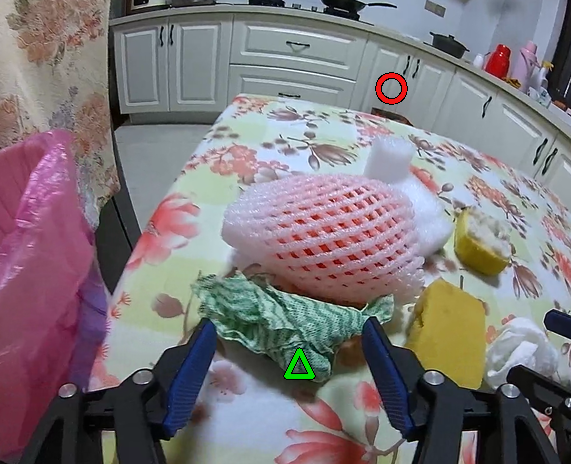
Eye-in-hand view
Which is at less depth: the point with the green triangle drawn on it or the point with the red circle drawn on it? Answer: The point with the green triangle drawn on it
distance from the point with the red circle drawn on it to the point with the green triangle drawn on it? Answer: 169.0 cm
